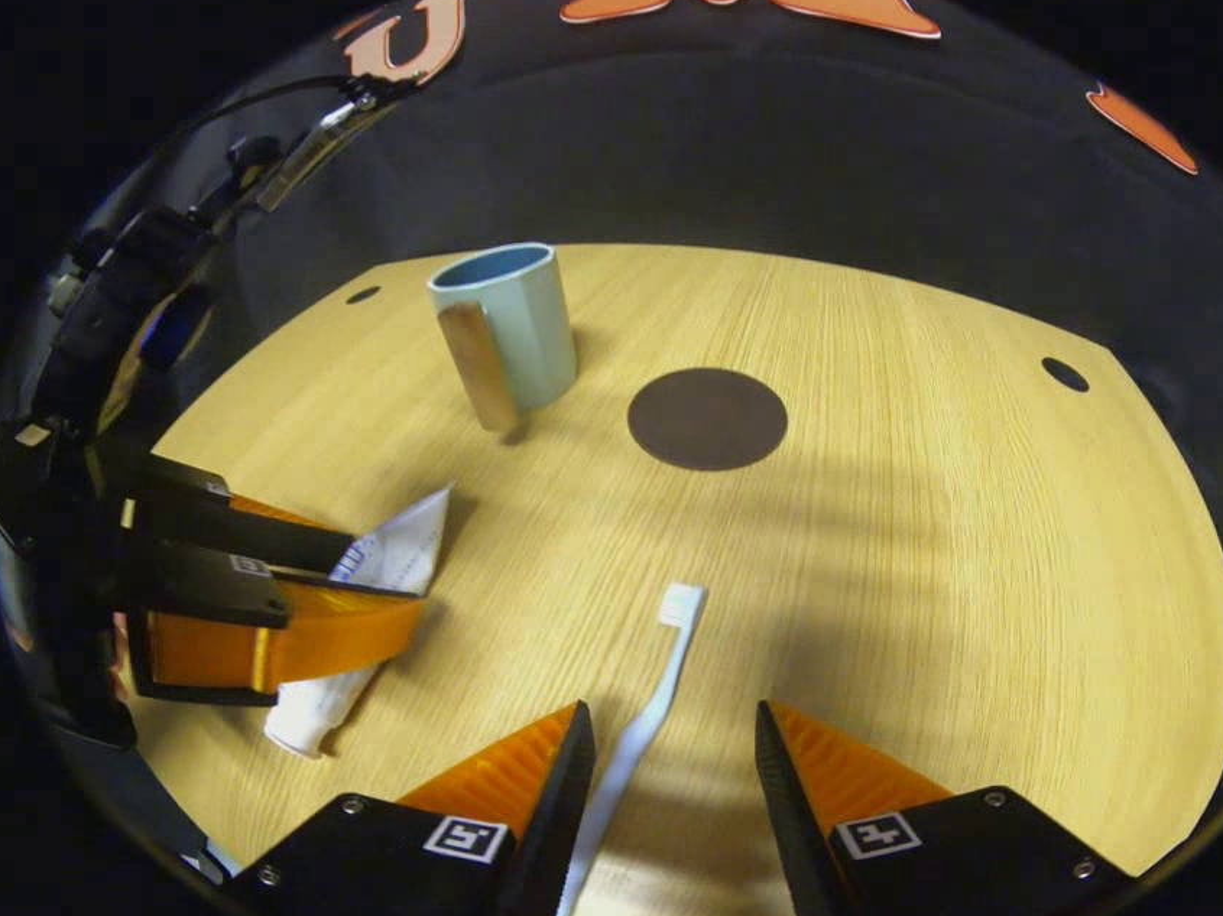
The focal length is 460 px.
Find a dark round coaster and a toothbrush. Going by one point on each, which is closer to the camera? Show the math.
Dark round coaster: pixel (710, 419), depth ~ 25.3 cm
Toothbrush: pixel (684, 597), depth ~ 18.8 cm
Comparison: 18.8 < 25.3
Closer to the camera: toothbrush
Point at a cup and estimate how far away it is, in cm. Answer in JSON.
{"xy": [505, 279], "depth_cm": 19.6}
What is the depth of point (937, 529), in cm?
20.1
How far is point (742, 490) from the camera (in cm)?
22.2
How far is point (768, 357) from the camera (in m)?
0.288
